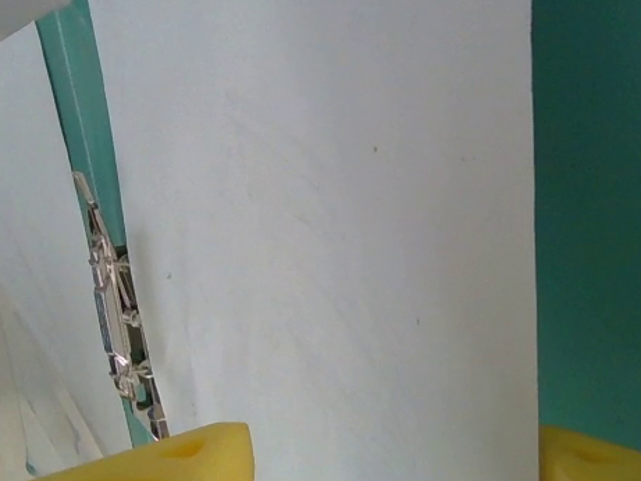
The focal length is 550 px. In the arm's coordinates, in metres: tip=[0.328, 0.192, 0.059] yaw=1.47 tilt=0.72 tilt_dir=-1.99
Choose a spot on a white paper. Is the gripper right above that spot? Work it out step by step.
White paper: pixel (319, 81)
Going straight down, the gripper lands at: (509, 363)
Error right in the image ≈ -0.060 m
Error up in the image ≈ 0.063 m
Image right, in the arm's axes = (cos(yaw), sin(yaw)) = (cos(1.47), sin(1.47)) = (0.101, 0.995)
Image up, in the arm's axes = (-sin(yaw), cos(yaw)) = (-0.995, 0.101)
Move = error right × image right + error up × image up = -0.060 × (0.101, 0.995) + 0.063 × (-0.995, 0.101) = (-0.069, -0.053) m
Target = tip + move = (0.328, 0.192) + (-0.069, -0.053) = (0.259, 0.139) m
Distance to move = √((-0.069)² + (-0.053)²) = 0.087 m
Lined up (within 0.02 m)? 0.087 ≥ 0.02, so no
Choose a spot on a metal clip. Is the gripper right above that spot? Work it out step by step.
Metal clip: pixel (111, 274)
Going straight down, the gripper lands at: (509, 363)
Error right in the image ≈ -0.173 m
Error up in the image ≈ -0.009 m (as if seen from straight overhead; perspective puts the point's pixel above the landing spot)
Image right, in the arm's axes = (cos(yaw), sin(yaw)) = (cos(1.47), sin(1.47)) = (0.101, 0.995)
Image up, in the arm's axes = (-sin(yaw), cos(yaw)) = (-0.995, 0.101)
Move = error right × image right + error up × image up = -0.173 × (0.101, 0.995) + (-0.009) × (-0.995, 0.101) = (-0.009, -0.173) m
Target = tip + move = (0.328, 0.192) + (-0.009, -0.173) = (0.319, 0.019) m
Distance to move = √((-0.009)² + (-0.173)²) = 0.173 m
Lined up (within 0.02 m)? 0.173 ≥ 0.02, so no
